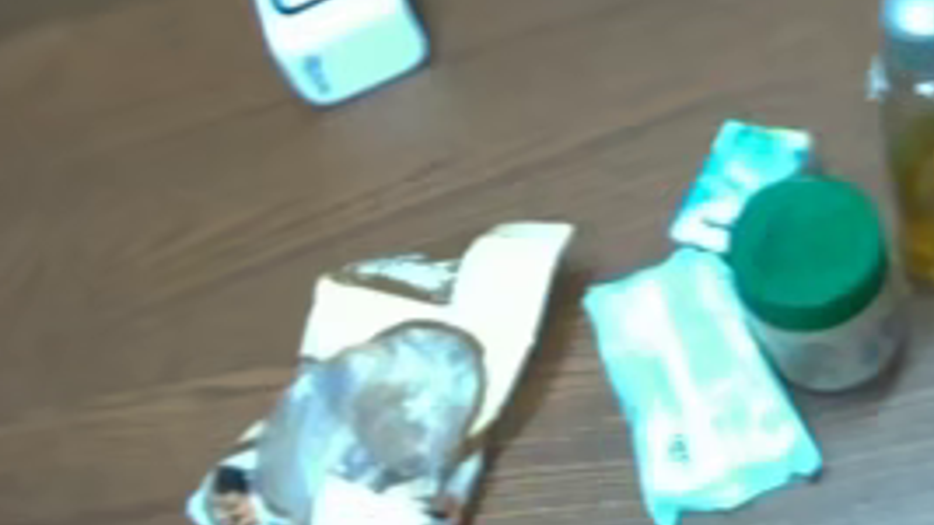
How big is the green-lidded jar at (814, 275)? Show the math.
Physical size ≈ 9.5 cm
Opposite edges: (784, 184), (852, 386)
Apparent size = √((852 − 784)² + (386 − 184)²) = 213 px
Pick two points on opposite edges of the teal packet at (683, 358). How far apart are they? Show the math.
Physical size ≈ 11.8 cm
Opposite edges: (649, 271), (741, 502)
Apparent size = √((741 − 649)² + (502 − 271)²) = 249 px
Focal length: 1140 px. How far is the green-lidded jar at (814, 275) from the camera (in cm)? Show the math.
Depth = focal length × physical size ÷ apparent size = 1140 × 9.5 ÷ 213 = 50.8 cm
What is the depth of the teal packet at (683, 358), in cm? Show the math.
Depth = focal length × physical size ÷ apparent size = 1140 × 11.8 ÷ 249 = 54.0 cm
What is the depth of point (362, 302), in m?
0.572
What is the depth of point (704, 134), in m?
0.629
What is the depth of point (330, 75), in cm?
72.9
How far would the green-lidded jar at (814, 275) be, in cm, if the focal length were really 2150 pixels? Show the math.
Depth = focal length × physical size ÷ apparent size = 2150 × 9.5 ÷ 213 = 95.9 cm
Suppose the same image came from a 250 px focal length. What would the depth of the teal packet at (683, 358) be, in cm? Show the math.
Depth = focal length × physical size ÷ apparent size = 250 × 11.8 ÷ 249 = 11.8 cm
